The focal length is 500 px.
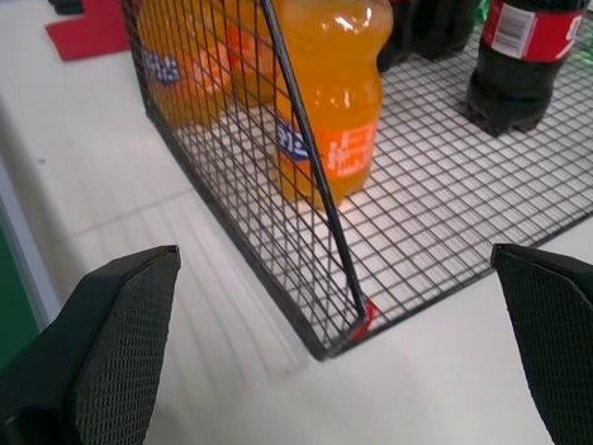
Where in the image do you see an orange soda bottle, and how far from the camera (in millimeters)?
(330, 71), 254 millimeters

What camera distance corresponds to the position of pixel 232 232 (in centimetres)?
30.6

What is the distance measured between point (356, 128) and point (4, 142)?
259mm

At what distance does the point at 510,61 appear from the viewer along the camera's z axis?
1.110ft

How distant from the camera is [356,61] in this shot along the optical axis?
0.25m

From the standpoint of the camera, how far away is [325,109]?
0.27 m

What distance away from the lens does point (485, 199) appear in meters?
0.33

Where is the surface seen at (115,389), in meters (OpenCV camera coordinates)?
(-0.025, 0.024, 0.070)

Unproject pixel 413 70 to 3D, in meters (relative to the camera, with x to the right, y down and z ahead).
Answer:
(0.105, -0.137, 0.448)

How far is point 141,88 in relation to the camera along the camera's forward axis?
0.38 meters

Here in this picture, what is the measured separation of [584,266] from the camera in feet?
0.27

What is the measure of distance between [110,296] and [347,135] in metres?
0.22

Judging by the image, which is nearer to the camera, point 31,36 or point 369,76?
point 369,76

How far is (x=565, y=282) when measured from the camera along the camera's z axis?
0.08 meters

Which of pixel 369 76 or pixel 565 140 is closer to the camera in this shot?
pixel 369 76

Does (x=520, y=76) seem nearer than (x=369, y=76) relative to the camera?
No

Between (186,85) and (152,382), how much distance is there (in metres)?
0.28

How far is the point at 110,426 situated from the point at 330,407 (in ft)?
0.58
